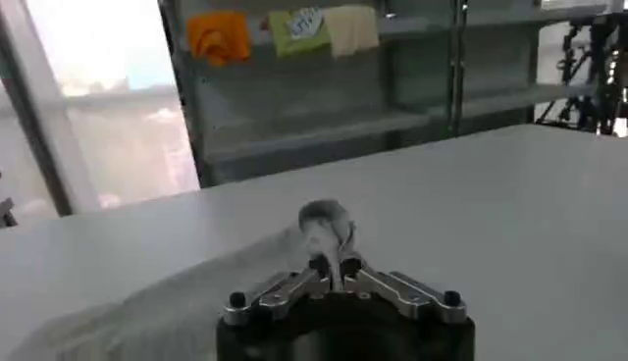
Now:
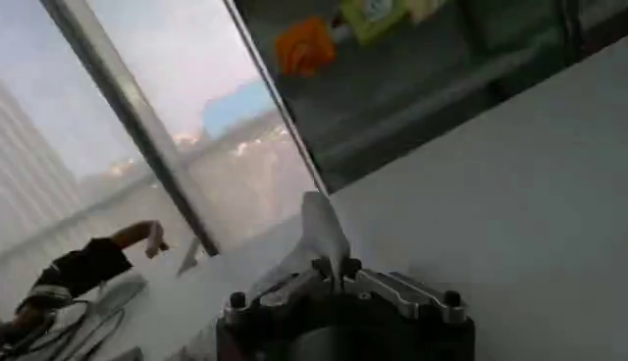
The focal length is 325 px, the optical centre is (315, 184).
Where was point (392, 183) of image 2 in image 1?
[228, 201]
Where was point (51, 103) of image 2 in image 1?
out of view
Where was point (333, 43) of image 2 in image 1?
[250, 44]
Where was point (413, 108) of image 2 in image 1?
[311, 133]
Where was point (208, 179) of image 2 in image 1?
[84, 134]
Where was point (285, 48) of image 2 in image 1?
[198, 29]
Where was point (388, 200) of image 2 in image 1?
[212, 217]
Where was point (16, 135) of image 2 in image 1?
out of view
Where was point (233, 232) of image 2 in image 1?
[97, 201]
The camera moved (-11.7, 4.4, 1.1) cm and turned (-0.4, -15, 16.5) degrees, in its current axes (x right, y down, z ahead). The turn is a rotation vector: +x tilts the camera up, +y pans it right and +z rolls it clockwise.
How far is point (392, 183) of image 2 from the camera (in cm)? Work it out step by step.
Same point in image 1: (228, 201)
Lens distortion: small
With the camera's turn undone = (228, 201) rotated by (0.4, 15, -16.5) degrees = (322, 209)
Shift in x = 322 − 392 = -70 px
Pixels from centre = 322 − 315 = 7 px
Depth = (focal length × move right − pixels from centre × move ahead) ÷ shift = (325 × (-11.7) − 7 × 1.1) ÷ (-70) = (-3802.5 − 7.7) ÷ (-70) = -3810.2 ÷ (-70) = 54.4 cm
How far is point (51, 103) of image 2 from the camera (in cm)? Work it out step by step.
Same point in image 1: out of view, so can't triangulate
Estimated depth ≈ 155.8 cm
